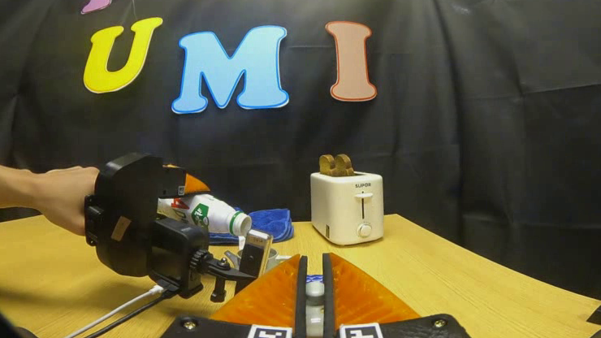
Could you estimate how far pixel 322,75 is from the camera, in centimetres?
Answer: 74.4 centimetres
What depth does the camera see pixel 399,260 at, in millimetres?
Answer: 416 millimetres
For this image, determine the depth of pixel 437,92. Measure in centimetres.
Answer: 66.7 centimetres
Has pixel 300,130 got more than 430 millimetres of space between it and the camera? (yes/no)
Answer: yes
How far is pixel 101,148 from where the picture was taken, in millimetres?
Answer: 688 millimetres
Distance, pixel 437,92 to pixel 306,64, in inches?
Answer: 16.5 inches
